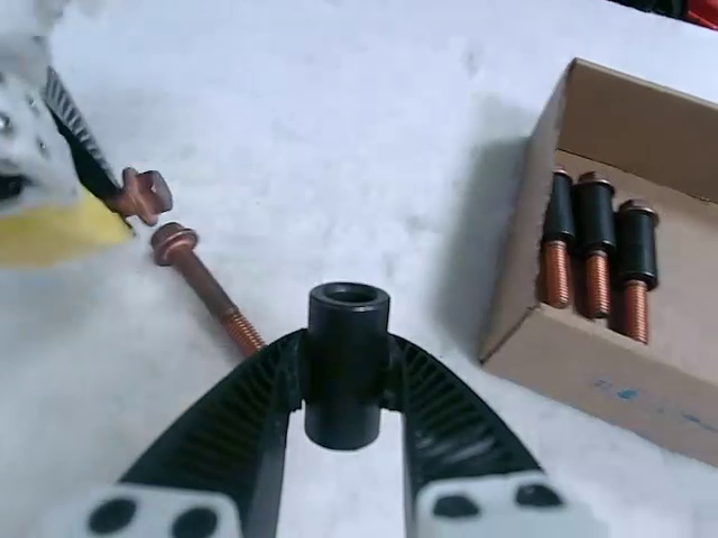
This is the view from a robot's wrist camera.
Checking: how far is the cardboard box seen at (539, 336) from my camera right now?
Estimated at 17.0 centimetres.
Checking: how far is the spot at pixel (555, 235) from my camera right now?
Estimated at 22.3 centimetres.
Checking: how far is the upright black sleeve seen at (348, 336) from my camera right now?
Estimated at 11.7 centimetres.
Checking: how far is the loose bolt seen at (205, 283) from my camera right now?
Estimated at 19.9 centimetres.
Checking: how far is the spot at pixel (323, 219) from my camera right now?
Estimated at 23.3 centimetres.
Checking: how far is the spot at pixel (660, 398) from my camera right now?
Estimated at 17.4 centimetres.
